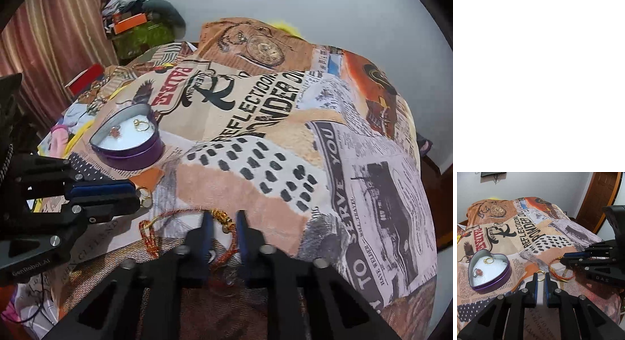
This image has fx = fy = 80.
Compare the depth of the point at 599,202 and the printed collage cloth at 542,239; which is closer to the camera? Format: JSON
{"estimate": "printed collage cloth at 542,239"}
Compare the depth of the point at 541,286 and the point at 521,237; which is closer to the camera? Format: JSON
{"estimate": "point at 541,286"}
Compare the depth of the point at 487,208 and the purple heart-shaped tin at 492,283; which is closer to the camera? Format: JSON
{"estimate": "purple heart-shaped tin at 492,283"}
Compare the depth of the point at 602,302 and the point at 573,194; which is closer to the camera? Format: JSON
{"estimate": "point at 602,302"}
